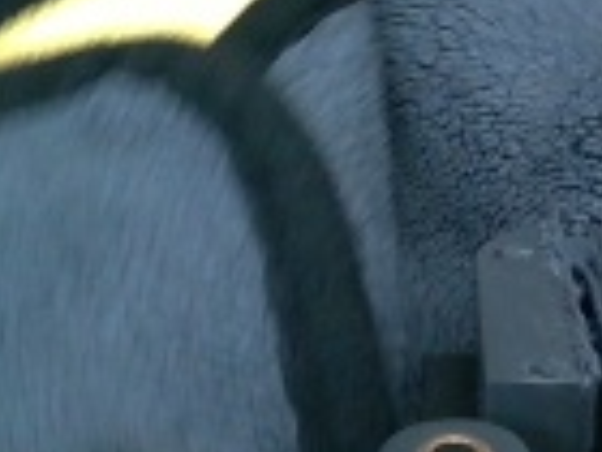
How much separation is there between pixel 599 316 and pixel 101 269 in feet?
0.239

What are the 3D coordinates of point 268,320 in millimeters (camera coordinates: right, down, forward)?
(-4, 12, 123)

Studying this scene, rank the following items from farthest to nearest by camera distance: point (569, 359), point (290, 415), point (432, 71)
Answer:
point (432, 71)
point (290, 415)
point (569, 359)

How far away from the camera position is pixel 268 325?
4.84 inches

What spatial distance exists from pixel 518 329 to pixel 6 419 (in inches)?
2.77

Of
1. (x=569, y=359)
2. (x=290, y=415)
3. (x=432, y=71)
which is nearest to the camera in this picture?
(x=569, y=359)

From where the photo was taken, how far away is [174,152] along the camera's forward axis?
15.0cm

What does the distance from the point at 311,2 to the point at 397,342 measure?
68 millimetres

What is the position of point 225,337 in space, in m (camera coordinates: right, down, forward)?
(-0.009, 0.014, 0.122)

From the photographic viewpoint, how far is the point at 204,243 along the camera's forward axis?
133mm

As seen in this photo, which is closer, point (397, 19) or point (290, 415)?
point (290, 415)

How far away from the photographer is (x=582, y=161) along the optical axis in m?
0.112

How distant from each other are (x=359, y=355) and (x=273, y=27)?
0.068 metres

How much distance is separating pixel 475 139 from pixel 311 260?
28 mm

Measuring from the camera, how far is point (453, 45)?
0.459 feet

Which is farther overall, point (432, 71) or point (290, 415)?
point (432, 71)

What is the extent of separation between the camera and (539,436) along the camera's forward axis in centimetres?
7.5

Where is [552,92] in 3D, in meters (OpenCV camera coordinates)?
(0.034, -0.018, 0.125)

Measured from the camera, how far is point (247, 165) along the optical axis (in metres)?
0.143

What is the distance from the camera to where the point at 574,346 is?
78mm

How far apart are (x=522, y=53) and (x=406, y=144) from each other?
0.021 meters

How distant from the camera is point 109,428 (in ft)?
0.387
